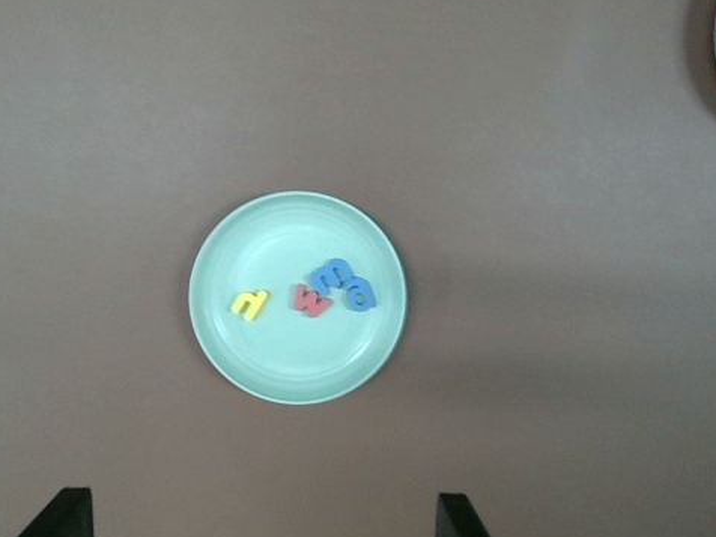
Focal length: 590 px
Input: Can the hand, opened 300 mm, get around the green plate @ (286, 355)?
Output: Yes
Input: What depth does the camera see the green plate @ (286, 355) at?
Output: About 56.9 cm
